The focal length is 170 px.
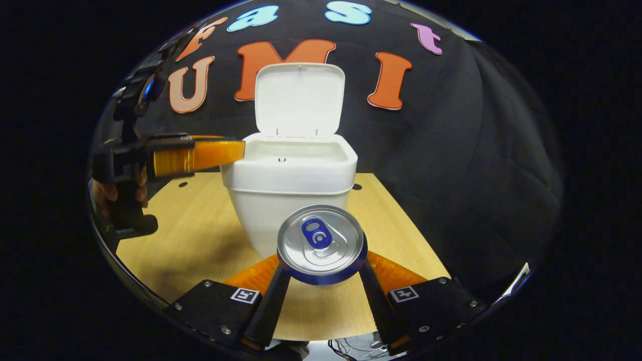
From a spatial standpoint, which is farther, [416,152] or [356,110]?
[416,152]

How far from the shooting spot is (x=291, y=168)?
173 mm

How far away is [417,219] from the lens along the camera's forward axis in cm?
77.1

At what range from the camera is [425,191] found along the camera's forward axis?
2.350 feet

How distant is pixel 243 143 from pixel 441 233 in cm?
90.1

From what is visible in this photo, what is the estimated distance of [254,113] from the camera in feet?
1.590

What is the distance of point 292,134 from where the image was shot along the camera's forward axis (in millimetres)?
317

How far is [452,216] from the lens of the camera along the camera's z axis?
55.9cm

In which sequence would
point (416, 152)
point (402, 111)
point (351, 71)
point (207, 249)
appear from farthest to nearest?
point (416, 152)
point (402, 111)
point (351, 71)
point (207, 249)

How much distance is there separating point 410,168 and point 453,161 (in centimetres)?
24.0

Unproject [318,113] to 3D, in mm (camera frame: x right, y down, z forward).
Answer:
(-7, -162, 288)

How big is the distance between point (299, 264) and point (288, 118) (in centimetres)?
29.8

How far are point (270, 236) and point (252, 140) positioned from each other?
8.08 inches

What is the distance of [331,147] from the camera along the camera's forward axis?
0.321 meters

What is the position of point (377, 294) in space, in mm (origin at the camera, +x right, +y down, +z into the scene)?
(34, 75, 71)

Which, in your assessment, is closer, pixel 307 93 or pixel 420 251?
pixel 307 93

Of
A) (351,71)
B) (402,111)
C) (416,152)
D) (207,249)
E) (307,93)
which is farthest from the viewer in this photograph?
(416,152)

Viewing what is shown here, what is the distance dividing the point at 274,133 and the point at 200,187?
49.4 centimetres

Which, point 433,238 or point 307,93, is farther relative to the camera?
point 433,238

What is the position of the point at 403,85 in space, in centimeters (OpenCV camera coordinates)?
(30.0, -41.7, 42.4)

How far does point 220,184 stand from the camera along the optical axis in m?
0.578

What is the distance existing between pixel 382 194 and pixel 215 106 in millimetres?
757

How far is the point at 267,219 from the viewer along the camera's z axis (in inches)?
8.77
